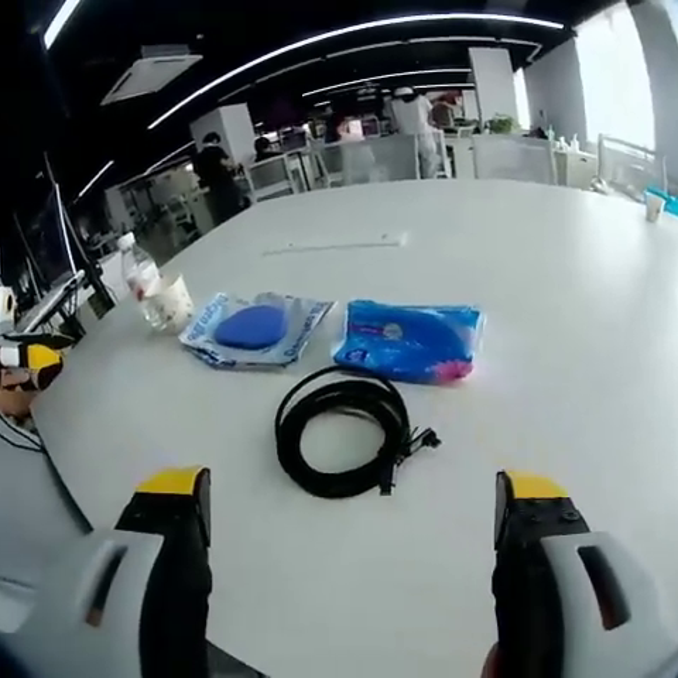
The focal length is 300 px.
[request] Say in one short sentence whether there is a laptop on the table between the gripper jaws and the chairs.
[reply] No, there is no laptop on the table.
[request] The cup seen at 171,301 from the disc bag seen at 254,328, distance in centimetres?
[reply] 15.2 cm.
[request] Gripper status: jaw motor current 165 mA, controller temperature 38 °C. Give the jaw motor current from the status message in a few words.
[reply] 165 mA
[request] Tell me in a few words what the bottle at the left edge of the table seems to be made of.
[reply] Clear plastic
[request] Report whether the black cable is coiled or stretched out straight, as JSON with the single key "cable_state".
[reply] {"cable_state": "coiled"}
